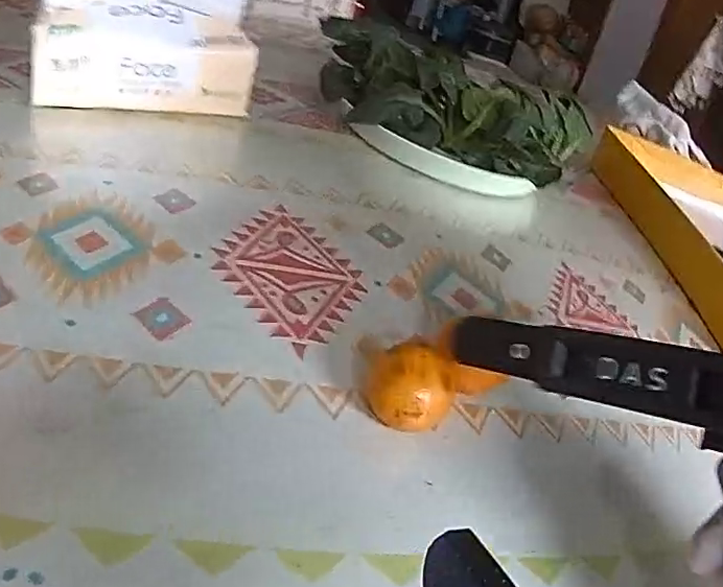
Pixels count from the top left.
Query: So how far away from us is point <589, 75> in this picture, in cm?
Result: about 311.0 cm
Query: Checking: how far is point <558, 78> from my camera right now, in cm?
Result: about 319.1 cm
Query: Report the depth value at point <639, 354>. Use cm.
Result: about 16.9 cm
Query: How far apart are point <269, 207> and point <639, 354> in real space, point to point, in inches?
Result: about 8.6 in
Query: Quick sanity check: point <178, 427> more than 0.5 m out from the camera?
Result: no
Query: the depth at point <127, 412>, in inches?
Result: about 8.1 in
